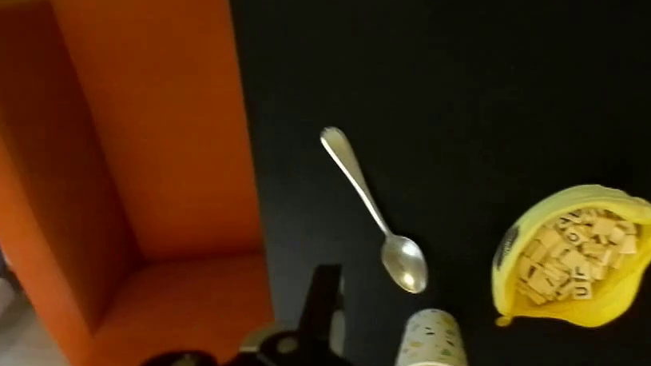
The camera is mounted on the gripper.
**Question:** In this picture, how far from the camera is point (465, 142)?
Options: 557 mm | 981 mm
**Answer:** 557 mm

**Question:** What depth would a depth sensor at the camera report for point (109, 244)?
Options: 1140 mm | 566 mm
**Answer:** 1140 mm

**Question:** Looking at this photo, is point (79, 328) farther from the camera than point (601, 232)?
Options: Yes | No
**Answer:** Yes

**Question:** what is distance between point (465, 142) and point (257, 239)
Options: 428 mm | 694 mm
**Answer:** 694 mm

